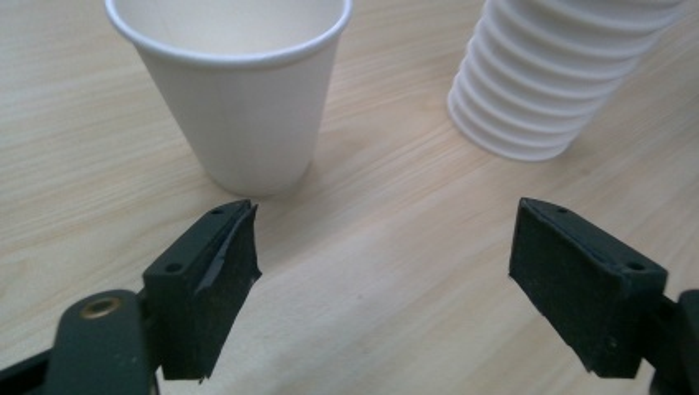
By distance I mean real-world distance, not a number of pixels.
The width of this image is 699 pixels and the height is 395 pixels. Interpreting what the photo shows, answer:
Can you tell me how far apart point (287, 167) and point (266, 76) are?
66 millimetres

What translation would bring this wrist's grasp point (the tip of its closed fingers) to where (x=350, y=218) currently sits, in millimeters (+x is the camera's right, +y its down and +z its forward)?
(-9, 3, 80)

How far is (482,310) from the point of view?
0.171 m

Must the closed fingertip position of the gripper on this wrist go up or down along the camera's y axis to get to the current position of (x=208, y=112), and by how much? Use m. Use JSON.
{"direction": "up", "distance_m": 0.039}

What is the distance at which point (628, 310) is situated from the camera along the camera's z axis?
6.3 cm

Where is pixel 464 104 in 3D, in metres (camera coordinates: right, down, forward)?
(0.074, -0.060, 0.231)

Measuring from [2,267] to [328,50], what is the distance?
0.566 feet

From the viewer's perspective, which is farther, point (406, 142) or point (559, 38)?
point (406, 142)

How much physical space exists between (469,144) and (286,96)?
14.7cm

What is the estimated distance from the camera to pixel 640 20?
15.6 centimetres

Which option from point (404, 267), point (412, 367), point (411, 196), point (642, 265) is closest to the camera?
point (642, 265)

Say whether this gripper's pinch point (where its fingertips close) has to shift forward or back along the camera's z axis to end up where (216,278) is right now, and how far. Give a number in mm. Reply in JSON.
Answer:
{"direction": "back", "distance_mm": 41}

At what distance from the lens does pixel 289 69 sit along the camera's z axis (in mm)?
122

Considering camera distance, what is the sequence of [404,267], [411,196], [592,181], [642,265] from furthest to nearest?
[592,181] > [411,196] > [404,267] > [642,265]

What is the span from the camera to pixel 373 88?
0.853 feet

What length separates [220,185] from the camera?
193 millimetres

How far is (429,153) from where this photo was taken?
228mm

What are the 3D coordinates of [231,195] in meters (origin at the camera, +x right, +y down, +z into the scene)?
(-0.064, -0.002, 0.194)

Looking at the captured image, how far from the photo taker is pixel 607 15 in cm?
15.7

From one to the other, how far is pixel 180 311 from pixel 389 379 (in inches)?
4.41

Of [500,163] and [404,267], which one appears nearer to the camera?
[404,267]

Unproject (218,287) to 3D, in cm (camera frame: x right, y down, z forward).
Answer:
(-2.7, 1.9, 7.5)

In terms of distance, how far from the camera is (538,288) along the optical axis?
0.283 ft

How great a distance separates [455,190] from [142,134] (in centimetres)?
18.9

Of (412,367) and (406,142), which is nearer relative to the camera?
(412,367)

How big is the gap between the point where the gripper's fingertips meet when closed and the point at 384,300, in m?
0.070

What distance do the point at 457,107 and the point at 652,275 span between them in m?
0.192
